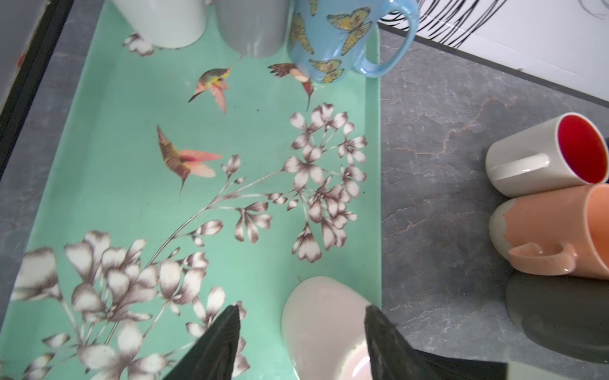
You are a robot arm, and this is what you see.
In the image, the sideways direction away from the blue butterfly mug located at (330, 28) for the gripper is left.
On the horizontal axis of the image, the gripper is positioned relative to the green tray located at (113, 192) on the right.
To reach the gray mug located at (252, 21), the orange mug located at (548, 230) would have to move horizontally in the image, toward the left.
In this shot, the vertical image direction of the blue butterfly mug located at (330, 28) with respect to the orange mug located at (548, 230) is up.
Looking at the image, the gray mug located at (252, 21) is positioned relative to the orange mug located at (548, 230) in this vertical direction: up.
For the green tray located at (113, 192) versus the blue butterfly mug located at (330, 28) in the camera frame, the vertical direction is down.
